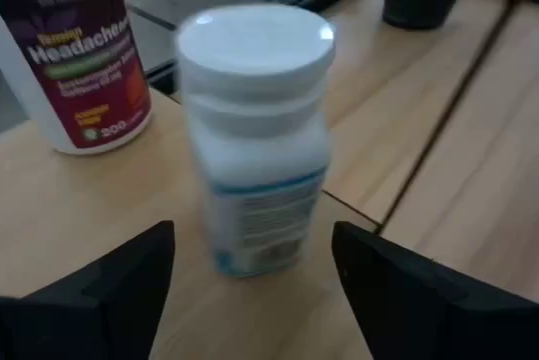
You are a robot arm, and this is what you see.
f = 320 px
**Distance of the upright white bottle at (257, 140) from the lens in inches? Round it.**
3 inches

